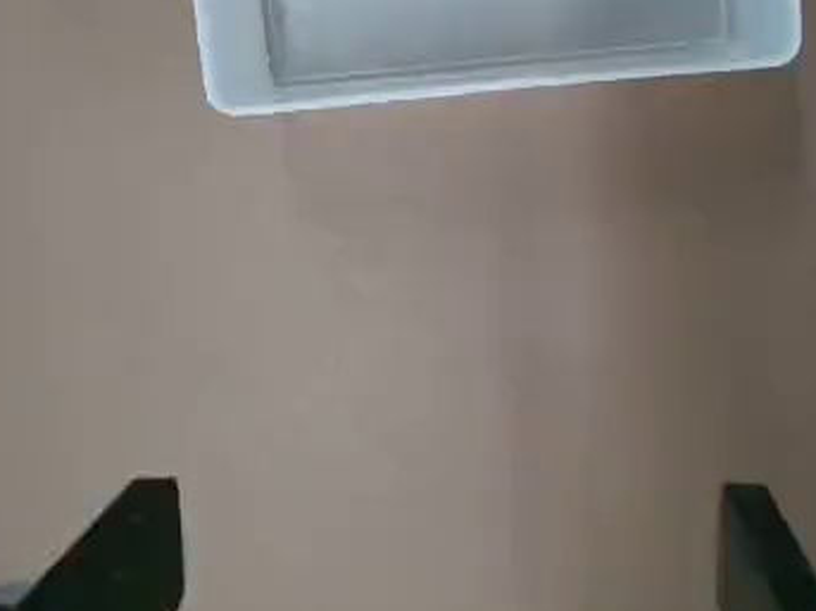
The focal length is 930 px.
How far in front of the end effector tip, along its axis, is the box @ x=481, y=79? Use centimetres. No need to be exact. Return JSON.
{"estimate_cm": 40}
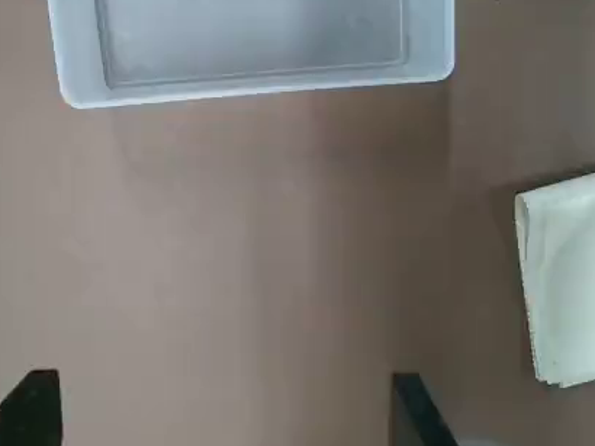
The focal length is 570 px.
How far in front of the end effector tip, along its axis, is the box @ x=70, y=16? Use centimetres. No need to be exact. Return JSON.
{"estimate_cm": 35}
